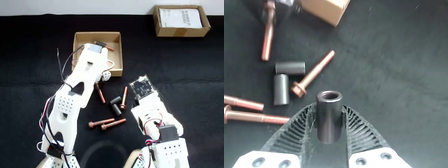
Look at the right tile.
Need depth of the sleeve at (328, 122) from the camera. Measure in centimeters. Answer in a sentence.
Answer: The camera is separated from the sleeve at (328, 122) by 11.5 cm.
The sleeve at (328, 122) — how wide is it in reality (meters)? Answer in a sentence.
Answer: Measured across, the sleeve at (328, 122) comes to 0.019 m.
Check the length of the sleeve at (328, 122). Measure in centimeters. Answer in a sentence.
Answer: Along its longest axis, the sleeve at (328, 122) measures 4.1 cm.
